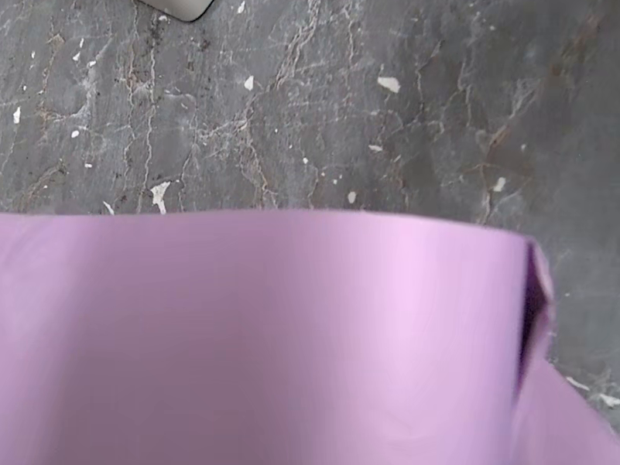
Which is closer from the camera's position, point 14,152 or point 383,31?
point 383,31

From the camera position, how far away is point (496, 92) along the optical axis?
0.485ft

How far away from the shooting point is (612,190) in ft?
0.440

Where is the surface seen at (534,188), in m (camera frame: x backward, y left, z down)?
(-0.139, -0.052, -0.009)

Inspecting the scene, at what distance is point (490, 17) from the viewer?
153mm

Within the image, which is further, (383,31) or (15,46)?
(15,46)

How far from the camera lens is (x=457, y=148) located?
147mm

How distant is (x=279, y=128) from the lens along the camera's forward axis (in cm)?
16.7

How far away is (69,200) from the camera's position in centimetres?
19.2

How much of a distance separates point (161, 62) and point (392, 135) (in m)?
0.091

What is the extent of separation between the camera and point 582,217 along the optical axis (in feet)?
0.442

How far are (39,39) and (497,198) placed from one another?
0.634 ft

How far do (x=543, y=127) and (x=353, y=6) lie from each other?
6.4 centimetres

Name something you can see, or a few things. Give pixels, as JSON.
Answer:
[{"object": "paper", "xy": [114, 364]}]

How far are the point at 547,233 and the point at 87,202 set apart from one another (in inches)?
5.87

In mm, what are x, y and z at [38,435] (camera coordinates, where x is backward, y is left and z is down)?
(-80, 47, 33)

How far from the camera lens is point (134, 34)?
0.196 meters

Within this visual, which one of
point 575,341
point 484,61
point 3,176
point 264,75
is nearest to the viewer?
point 575,341
